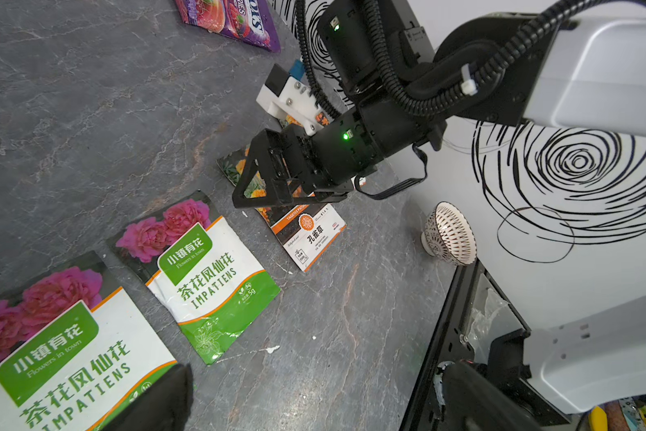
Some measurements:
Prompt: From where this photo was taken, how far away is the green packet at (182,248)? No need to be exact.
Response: 0.28 meters

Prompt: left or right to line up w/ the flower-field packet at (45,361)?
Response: left

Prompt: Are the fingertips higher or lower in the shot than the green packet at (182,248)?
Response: lower

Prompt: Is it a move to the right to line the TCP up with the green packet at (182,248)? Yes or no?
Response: no

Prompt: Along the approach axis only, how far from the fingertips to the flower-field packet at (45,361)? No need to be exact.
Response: 0.07 meters

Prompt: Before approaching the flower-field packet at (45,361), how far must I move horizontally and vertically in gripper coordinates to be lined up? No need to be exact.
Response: left by 0.20 meters, down by 0.09 meters

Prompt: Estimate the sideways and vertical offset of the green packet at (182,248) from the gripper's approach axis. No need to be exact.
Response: left by 0.14 meters, down by 0.07 meters

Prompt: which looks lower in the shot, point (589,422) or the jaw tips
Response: point (589,422)

